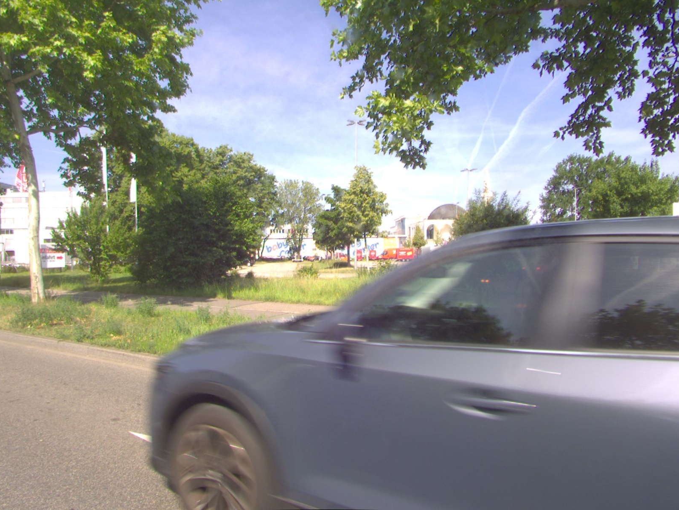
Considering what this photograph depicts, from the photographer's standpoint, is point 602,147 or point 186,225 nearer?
point 602,147

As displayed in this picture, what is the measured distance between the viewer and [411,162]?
701cm

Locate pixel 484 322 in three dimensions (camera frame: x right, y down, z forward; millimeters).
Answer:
(1070, 477, 3109)

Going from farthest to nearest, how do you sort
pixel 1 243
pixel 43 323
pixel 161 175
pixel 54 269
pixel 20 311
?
pixel 1 243 → pixel 54 269 → pixel 161 175 → pixel 20 311 → pixel 43 323

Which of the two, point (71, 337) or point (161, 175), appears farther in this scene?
point (161, 175)

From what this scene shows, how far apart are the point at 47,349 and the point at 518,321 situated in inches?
317

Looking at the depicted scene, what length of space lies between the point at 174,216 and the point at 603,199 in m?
27.8

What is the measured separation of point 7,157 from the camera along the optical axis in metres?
22.1

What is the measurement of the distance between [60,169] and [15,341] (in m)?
9.44

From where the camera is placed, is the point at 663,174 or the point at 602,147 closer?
the point at 602,147

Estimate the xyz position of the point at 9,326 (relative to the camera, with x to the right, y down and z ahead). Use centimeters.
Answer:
(-738, 153, 902)

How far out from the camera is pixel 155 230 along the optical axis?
62.9 ft

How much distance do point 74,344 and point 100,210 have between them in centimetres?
1990

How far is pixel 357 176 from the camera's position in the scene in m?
24.1

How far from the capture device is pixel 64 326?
9026 mm

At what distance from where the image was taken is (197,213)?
1848cm

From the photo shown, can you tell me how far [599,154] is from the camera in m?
7.45

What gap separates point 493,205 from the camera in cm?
1386

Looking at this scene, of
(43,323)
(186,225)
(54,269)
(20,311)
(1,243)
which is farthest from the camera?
(1,243)

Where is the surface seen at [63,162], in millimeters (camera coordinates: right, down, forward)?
(-9897, -3164, 14626)

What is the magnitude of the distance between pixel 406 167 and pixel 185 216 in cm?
1296

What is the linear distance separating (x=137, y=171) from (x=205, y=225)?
484 centimetres

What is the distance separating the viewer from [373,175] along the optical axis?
2390cm
